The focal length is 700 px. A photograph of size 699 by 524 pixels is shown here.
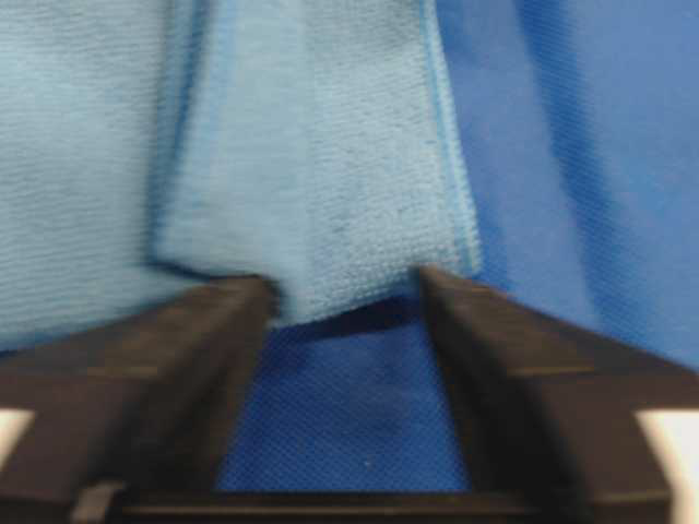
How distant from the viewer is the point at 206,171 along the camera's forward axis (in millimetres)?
151

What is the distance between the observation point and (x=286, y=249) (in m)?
0.15

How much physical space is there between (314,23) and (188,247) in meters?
0.07

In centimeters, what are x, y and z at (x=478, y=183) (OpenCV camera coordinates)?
(3.6, -1.9, 17.6)

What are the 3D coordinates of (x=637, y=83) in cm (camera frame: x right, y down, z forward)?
(7.9, -4.6, 18.1)

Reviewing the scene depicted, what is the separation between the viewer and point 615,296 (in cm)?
16.6

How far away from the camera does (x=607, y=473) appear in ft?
0.29

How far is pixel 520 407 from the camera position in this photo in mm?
96

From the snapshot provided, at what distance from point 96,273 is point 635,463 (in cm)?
10.9

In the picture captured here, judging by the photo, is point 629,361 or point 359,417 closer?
point 629,361

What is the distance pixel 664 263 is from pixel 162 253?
11.8cm

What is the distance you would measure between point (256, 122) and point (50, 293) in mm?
58

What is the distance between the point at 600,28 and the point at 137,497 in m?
0.17

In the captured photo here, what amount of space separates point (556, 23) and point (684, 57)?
0.04 meters

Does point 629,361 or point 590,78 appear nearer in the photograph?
point 629,361

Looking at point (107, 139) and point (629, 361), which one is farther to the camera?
point (107, 139)

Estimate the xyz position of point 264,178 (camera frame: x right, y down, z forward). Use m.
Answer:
(-0.016, -0.018, 0.155)

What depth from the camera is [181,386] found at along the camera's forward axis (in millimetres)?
106

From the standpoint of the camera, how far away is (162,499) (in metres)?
0.09

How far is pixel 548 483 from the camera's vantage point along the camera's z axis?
3.46 inches

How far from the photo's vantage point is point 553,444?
0.289 feet
